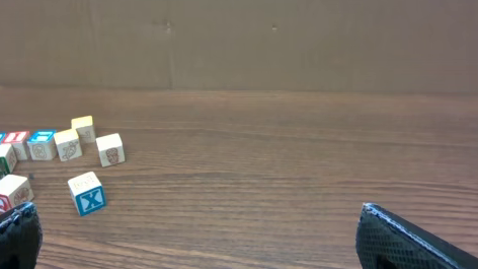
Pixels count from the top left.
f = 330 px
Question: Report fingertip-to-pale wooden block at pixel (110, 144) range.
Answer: approx. 35.3 cm

